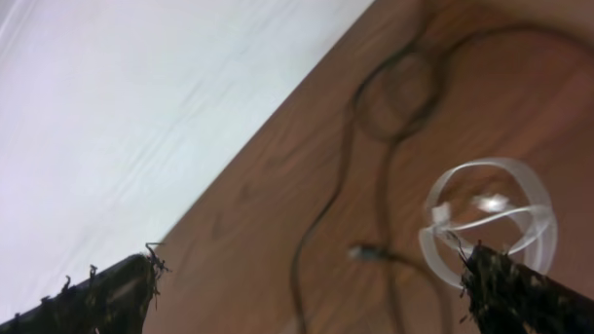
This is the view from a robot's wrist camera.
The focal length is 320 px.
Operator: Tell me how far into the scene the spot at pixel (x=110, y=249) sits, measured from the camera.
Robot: Around 616 millimeters.
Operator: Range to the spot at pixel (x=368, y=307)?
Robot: Around 398 millimeters.
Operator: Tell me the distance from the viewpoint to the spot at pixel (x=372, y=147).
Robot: Around 453 millimeters.
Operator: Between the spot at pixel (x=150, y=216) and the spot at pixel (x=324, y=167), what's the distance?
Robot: Around 359 millimeters.
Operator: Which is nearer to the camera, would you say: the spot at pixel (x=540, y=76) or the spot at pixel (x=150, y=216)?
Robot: The spot at pixel (x=540, y=76).
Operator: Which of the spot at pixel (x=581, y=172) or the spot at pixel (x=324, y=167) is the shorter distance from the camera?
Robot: The spot at pixel (x=581, y=172).
